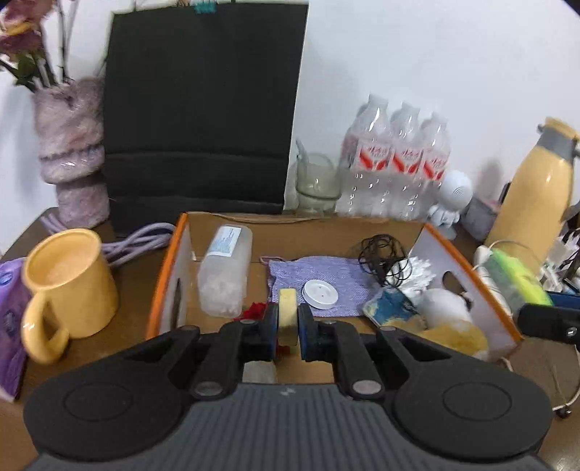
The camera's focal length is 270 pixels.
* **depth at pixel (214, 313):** 26.3 cm
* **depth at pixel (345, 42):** 33.5 cm
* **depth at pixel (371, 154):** 39.3 cm
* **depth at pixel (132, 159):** 30.4 cm
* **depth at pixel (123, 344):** 21.8 cm
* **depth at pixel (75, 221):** 33.9 cm
